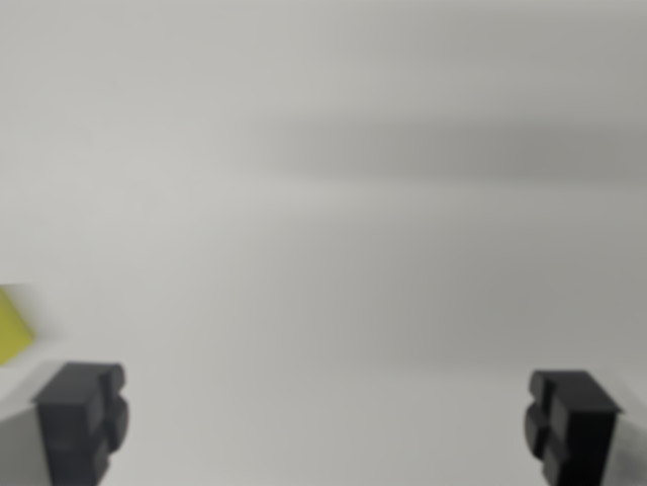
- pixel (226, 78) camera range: 0.38 metres
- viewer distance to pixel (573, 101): 0.39 metres
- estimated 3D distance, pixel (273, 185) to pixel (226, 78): 0.09 metres
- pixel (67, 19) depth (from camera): 0.37 metres
